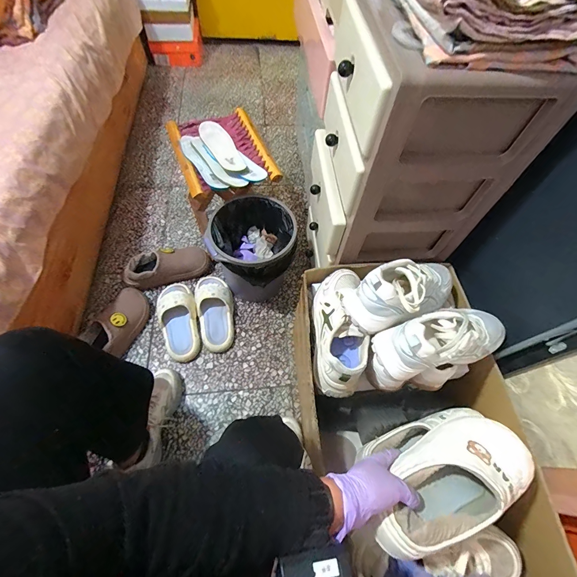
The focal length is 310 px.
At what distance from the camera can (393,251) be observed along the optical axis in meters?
0.72

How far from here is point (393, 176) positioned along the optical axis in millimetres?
494

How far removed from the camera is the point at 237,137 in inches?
36.17

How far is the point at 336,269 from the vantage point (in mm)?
681

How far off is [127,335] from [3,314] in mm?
317

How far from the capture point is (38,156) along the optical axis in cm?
81.0

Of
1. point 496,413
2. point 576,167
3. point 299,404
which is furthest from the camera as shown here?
point 299,404

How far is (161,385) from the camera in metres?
0.78

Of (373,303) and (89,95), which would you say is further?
(89,95)

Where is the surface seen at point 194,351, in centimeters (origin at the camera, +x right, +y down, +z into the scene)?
(-27.4, 18.4, 89.0)

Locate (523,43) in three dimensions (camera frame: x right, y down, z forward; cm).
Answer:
(27.4, -28.6, 35.6)

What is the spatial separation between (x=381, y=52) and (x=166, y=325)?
80.8 cm

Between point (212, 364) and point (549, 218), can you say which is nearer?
point (549, 218)

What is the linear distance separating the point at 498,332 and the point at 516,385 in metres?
0.13

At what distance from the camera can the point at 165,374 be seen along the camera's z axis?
81.1cm

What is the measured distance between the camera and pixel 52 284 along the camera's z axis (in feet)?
2.80

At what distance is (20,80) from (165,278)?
0.74m

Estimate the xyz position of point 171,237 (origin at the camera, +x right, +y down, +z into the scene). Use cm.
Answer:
(-42.5, -18.4, 111.1)

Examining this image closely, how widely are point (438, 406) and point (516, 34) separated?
619 millimetres

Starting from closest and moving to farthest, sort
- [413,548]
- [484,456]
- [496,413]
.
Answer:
[413,548] → [484,456] → [496,413]

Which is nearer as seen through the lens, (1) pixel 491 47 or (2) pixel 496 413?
(1) pixel 491 47

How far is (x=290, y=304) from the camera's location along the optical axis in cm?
98.1

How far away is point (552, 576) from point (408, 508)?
29.8cm
